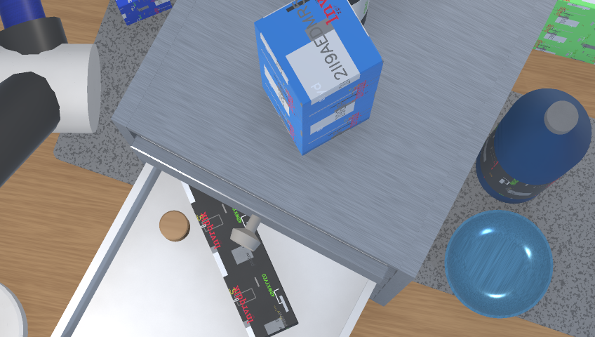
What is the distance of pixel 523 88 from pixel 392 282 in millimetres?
442

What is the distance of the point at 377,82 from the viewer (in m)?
1.029

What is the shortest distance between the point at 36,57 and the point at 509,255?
58.3 cm

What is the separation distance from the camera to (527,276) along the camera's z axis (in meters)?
1.589

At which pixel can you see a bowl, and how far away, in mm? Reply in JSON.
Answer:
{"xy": [498, 264], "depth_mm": 1594}

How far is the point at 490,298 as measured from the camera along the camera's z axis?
62.41 inches

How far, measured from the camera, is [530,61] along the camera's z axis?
1637 mm

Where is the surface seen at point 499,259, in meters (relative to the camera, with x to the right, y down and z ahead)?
(0.234, 0.106, 1.595)

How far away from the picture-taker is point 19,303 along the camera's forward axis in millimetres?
1578

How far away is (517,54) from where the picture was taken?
46.54 inches

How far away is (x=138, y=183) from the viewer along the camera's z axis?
4.207 feet

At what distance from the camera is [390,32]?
46.69 inches

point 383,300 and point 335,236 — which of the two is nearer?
point 335,236

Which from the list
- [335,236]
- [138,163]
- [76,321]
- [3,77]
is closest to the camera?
[335,236]

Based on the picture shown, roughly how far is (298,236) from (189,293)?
0.571 feet

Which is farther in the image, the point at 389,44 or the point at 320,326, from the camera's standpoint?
the point at 320,326

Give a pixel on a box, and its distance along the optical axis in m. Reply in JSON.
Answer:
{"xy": [243, 267], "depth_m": 1.285}

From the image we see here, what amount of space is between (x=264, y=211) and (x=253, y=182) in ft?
0.098

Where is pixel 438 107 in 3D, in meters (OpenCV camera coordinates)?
(0.121, -0.053, 1.176)
